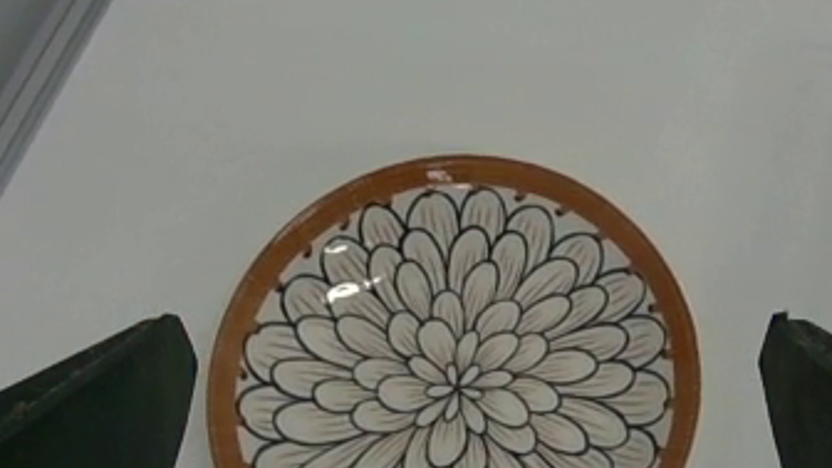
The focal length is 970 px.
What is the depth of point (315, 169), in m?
0.495
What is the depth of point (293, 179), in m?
0.493
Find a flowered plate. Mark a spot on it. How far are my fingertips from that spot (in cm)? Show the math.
Where the fingertips would meet: pixel (470, 344), depth ~ 14.9 cm
Flowered plate: pixel (451, 377), depth ~ 42.9 cm
Ahead = object depth - fingertip depth = 42.9 - 14.9 = 28.0 cm
Right of the fingertips ~ -2.1 cm
Down from the fingertips ~ 5.0 cm
Straight-line distance = sqrt(ahead**2 + right**2 + down**2) = sqrt(28.0**2 + (-2.1)**2 + 5.0**2) = 28.5 cm
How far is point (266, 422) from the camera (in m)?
0.412
